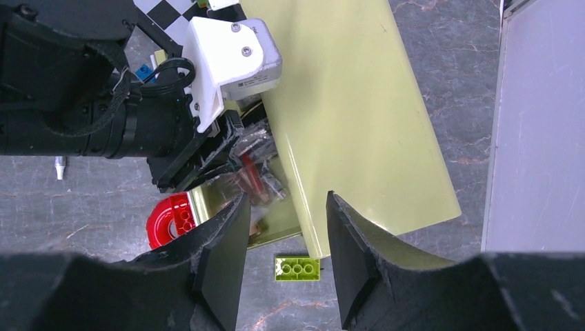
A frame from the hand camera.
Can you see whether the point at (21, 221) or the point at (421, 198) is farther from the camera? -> the point at (21, 221)
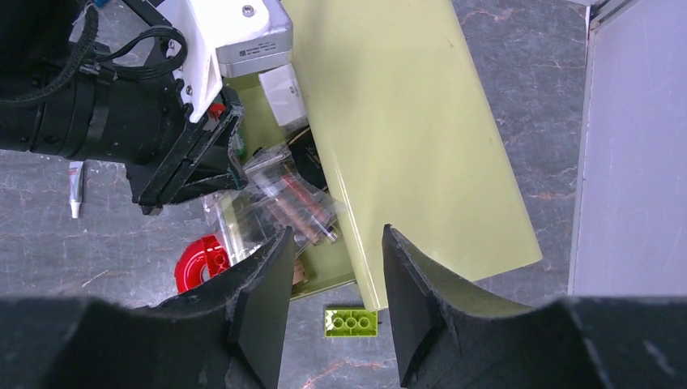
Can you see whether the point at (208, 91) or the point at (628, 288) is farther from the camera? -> the point at (628, 288)
